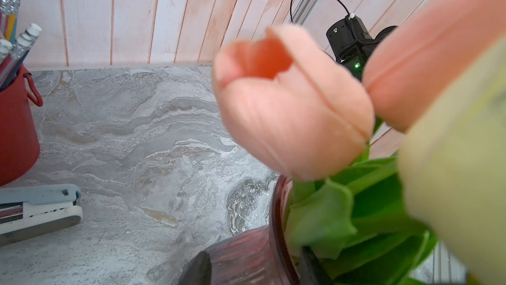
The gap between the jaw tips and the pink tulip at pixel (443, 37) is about 0.10m.
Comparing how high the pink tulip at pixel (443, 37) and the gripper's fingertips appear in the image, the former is higher.
